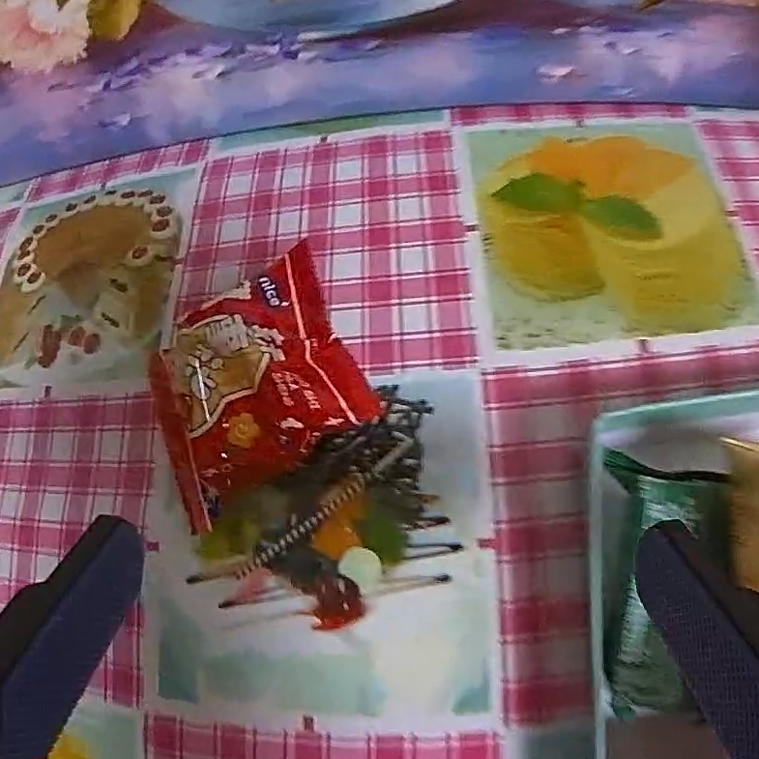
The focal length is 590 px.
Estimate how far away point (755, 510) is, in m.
0.130
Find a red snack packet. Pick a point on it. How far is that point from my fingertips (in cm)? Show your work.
Where the fingertips would meet: at (387, 508), depth ~ 12.9 cm
Red snack packet: at (252, 382), depth ~ 17.7 cm
Ahead = object depth - fingertip depth = 17.7 - 12.9 = 4.8 cm
Right of the fingertips ~ -4.1 cm
Down from the fingertips ~ -2.5 cm
Distance = sqrt(ahead**2 + right**2 + down**2) = sqrt(4.8**2 + (-4.1)**2 + (-2.5)**2) = 6.8 cm
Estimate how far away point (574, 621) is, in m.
0.168
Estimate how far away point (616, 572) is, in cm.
14.9
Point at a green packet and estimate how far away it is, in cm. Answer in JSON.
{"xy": [644, 674], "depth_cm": 13.3}
